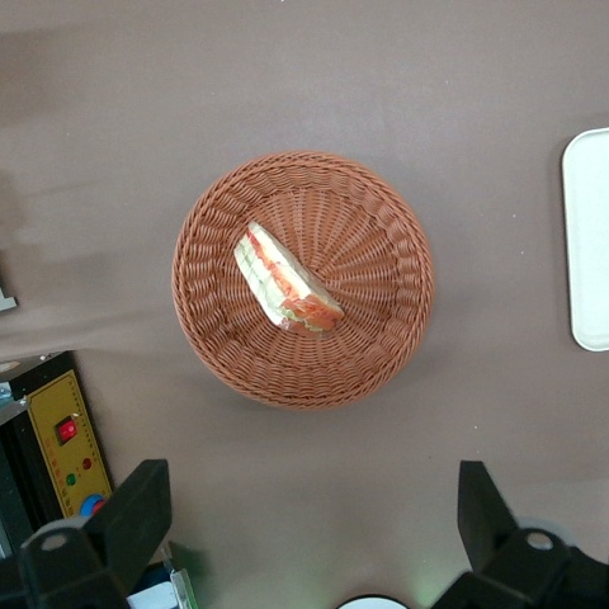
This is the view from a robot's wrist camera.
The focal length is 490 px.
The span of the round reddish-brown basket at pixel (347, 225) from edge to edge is 29 centimeters.
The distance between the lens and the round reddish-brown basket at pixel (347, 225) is 58 centimeters.
